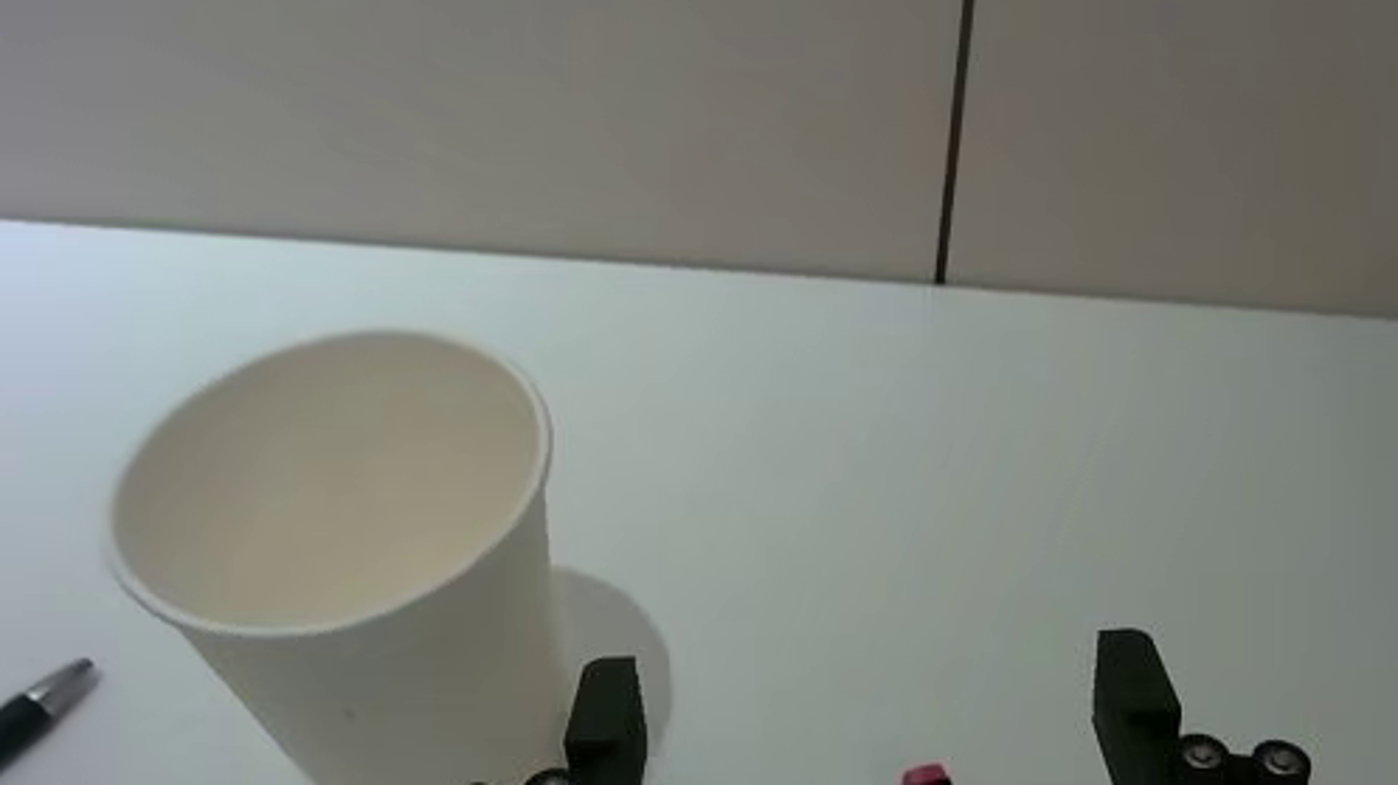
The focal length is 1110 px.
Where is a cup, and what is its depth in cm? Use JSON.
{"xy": [327, 519], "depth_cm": 27.8}
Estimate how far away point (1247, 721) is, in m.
0.33
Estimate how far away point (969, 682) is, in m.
0.33
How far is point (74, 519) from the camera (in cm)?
36.7
